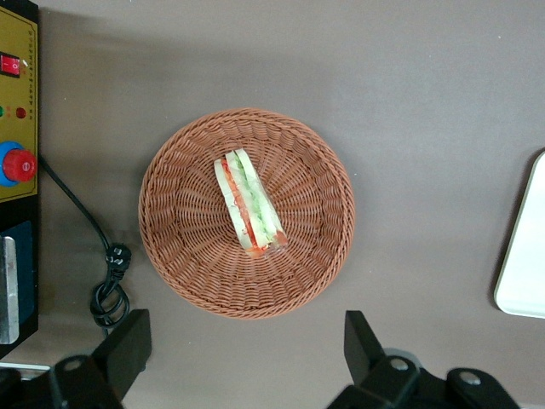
In reality, the reddish-brown wicker basket is 290 millimetres wide.
The sandwich has a width of 51 millimetres.
The sandwich is at a depth of 383 millimetres.
